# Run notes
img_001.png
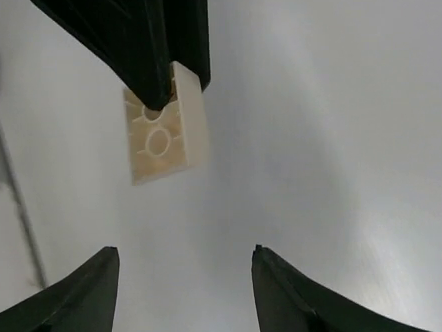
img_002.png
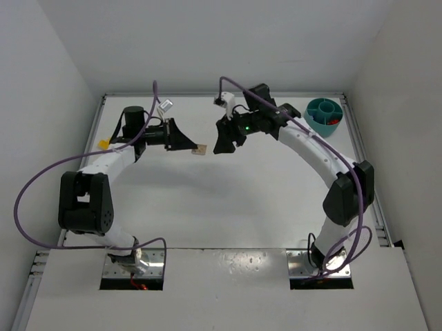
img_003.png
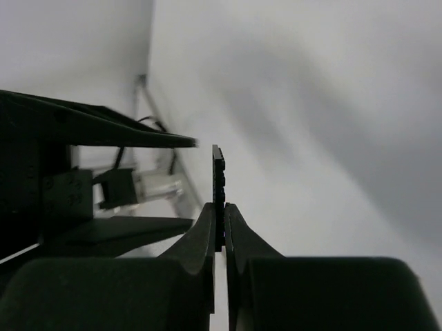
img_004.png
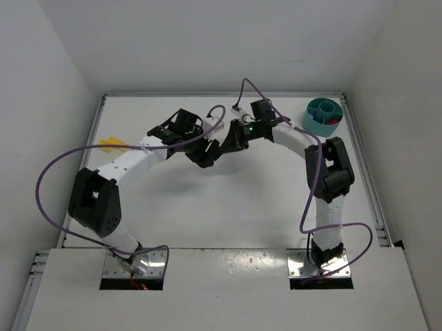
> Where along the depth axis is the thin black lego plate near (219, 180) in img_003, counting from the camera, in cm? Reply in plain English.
In camera coordinates, the thin black lego plate near (219, 180) in img_003 has a depth of 12.9 cm.
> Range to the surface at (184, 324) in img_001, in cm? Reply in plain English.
By my estimate, the surface at (184, 324) in img_001 is 37.4 cm from the camera.
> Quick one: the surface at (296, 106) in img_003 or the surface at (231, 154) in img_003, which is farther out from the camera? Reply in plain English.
Checking the surface at (231, 154) in img_003 against the surface at (296, 106) in img_003, the farther from the camera turns out to be the surface at (231, 154) in img_003.
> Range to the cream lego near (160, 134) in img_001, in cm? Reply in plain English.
The cream lego near (160, 134) in img_001 has a depth from the camera of 16.5 cm.
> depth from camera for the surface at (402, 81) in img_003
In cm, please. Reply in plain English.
Looking through the camera, the surface at (402, 81) in img_003 is about 18.1 cm away.
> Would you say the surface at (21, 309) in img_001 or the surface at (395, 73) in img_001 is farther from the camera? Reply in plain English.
Between the surface at (21, 309) in img_001 and the surface at (395, 73) in img_001, the more distant from the lens is the surface at (395, 73) in img_001.
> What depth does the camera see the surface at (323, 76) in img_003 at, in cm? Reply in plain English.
The camera depth at the surface at (323, 76) in img_003 is 23.4 cm.
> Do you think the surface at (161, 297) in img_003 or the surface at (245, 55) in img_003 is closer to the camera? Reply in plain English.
Of the surface at (161, 297) in img_003 and the surface at (245, 55) in img_003, the one in front from the camera's view is the surface at (161, 297) in img_003.
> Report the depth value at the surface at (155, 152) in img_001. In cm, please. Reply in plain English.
The photo places the surface at (155, 152) in img_001 at a depth of 16.5 cm.
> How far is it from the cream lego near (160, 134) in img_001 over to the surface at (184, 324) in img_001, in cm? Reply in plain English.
Between the cream lego near (160, 134) in img_001 and the surface at (184, 324) in img_001, the distance is 26.9 cm.
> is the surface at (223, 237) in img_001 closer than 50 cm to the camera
Yes
